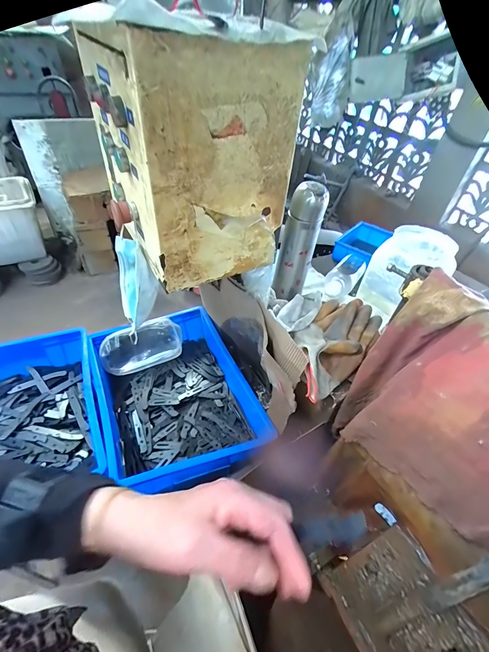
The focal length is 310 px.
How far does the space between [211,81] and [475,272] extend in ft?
7.75

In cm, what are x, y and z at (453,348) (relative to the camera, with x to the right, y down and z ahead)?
(25.5, 2.8, 37.6)

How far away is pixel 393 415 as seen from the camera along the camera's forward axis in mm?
402

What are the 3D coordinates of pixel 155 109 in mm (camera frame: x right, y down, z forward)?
(-88, -214, 307)

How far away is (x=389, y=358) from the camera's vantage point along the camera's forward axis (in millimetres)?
465

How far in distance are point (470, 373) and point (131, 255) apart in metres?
0.52

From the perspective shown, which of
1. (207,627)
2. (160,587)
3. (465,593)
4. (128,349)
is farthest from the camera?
(160,587)

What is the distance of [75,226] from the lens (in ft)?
5.88

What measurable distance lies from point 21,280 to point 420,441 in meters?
2.16

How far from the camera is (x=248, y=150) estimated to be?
0.38 metres

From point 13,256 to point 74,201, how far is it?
470mm

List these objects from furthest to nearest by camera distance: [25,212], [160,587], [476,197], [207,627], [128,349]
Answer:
[476,197] > [25,212] > [160,587] > [128,349] > [207,627]

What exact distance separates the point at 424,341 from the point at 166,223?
371 millimetres

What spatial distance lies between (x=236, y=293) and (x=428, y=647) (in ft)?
1.95

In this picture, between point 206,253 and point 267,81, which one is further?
point 206,253

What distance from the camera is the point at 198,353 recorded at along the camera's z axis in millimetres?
828

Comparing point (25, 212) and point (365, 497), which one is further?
point (25, 212)

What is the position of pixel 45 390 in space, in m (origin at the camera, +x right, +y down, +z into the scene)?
(-0.464, 0.150, 0.725)

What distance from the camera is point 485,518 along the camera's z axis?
0.32 m

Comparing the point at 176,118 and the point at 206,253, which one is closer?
the point at 176,118

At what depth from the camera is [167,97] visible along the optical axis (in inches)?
12.04

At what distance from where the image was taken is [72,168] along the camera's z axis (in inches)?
71.98

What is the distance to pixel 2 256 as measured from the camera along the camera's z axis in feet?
5.63
